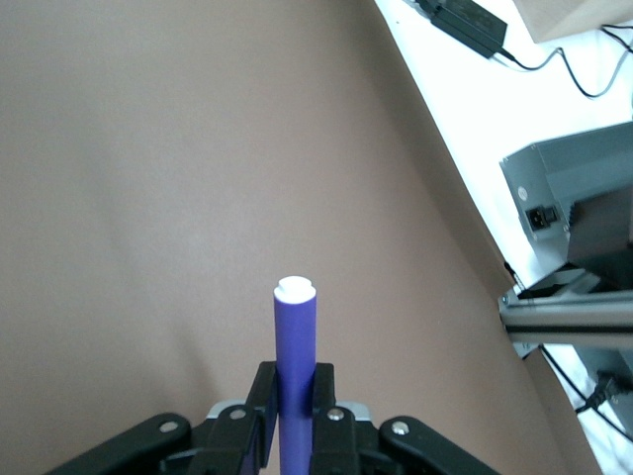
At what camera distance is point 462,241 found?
0.455 m

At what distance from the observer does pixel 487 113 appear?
0.520 metres

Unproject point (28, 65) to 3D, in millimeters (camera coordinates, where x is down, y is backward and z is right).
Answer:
(-158, -342, -262)

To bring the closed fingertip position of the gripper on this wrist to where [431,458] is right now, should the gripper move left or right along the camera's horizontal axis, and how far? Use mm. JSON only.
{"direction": "right", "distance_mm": 39}

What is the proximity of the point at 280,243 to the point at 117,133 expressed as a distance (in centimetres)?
18.4

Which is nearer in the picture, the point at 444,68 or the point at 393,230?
the point at 393,230

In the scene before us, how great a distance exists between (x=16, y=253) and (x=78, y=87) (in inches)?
6.32

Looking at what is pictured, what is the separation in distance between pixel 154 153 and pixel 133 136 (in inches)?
1.01

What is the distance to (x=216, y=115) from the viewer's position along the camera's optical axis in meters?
0.390

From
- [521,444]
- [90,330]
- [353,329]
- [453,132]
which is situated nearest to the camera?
[90,330]

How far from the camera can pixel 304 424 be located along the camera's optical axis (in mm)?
147

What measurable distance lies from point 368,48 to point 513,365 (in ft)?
1.370

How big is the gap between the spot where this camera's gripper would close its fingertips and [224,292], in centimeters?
20.9

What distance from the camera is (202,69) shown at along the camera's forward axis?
0.396 metres

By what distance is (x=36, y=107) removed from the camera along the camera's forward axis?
33.7cm

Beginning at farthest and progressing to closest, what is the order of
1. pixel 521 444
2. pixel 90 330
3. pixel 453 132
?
pixel 453 132 → pixel 521 444 → pixel 90 330

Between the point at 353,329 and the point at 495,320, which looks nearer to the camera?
the point at 353,329

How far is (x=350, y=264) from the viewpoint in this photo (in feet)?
1.326

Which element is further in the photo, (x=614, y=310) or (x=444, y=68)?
(x=444, y=68)

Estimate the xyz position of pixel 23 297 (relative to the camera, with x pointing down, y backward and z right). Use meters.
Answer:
(0.045, -0.306, -0.239)

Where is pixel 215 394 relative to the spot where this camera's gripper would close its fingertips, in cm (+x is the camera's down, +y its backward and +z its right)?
(7.2, -17.3, -8.2)

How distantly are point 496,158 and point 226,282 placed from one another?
15.17 inches

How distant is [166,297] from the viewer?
341mm

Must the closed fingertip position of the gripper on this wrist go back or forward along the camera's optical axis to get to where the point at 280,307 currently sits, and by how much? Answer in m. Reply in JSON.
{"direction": "back", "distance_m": 0.028}

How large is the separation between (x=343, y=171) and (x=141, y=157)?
20.4 cm

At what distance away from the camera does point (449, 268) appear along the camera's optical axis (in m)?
0.442

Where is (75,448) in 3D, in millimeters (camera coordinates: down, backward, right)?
(162, -297, -190)
